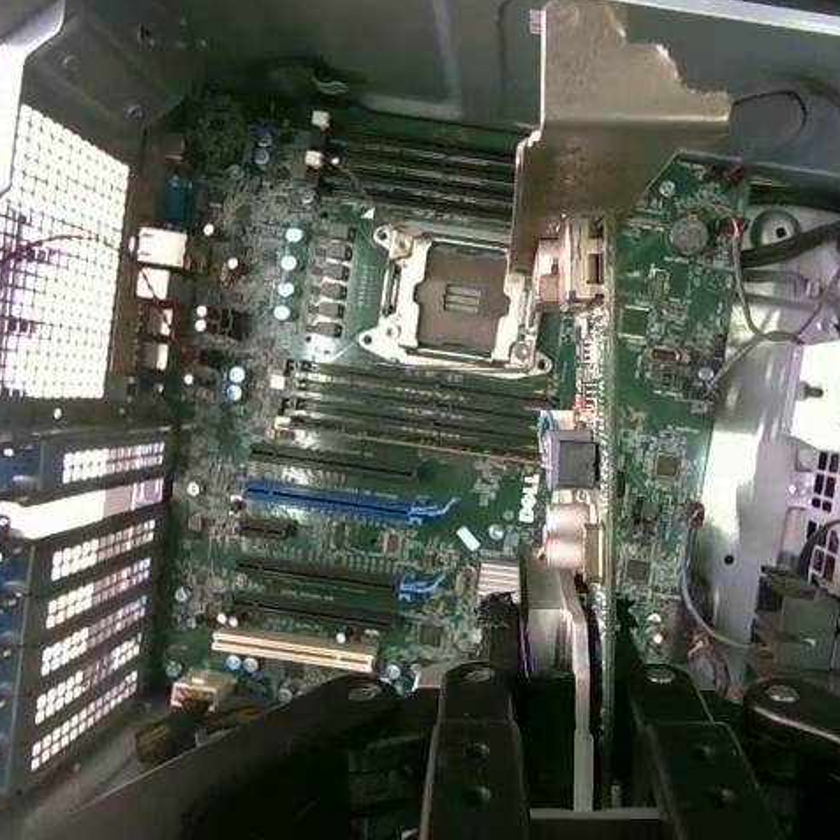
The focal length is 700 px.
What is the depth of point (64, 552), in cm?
28.8
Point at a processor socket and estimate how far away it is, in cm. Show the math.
Position in the image: (456, 310)
Endpoints: (452, 366), (468, 232)
Apparent size = sqrt((468 - 452)^2 + (366 - 232)^2) = 135 px
Actual size ≈ 7.2 cm
Distance = focal length * actual size / apparent size = 700 * 7.2 / 135 = 37.3 cm
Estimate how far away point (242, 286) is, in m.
0.370
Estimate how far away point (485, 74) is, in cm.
31.3
